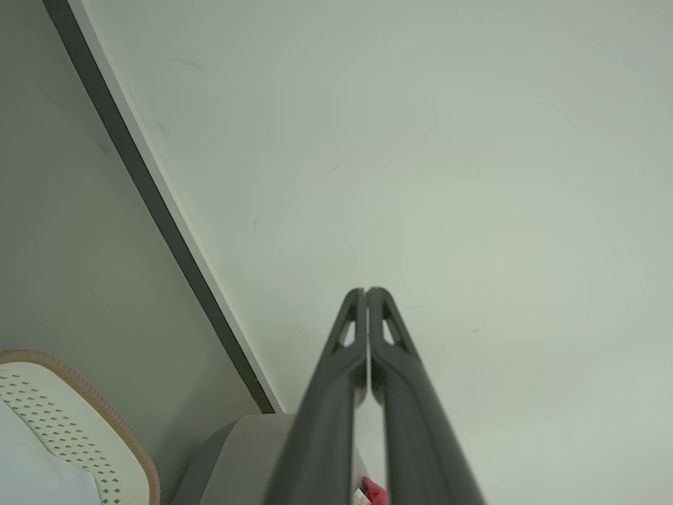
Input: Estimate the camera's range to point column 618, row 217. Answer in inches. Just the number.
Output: 23.2
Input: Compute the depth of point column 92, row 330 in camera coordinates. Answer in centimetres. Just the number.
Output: 55.8
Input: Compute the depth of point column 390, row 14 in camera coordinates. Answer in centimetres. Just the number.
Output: 50.5
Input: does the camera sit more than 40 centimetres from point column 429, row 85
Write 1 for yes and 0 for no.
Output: 1
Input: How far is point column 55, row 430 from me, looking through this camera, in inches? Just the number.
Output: 16.1
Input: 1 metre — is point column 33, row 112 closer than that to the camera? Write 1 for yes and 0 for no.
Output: 1
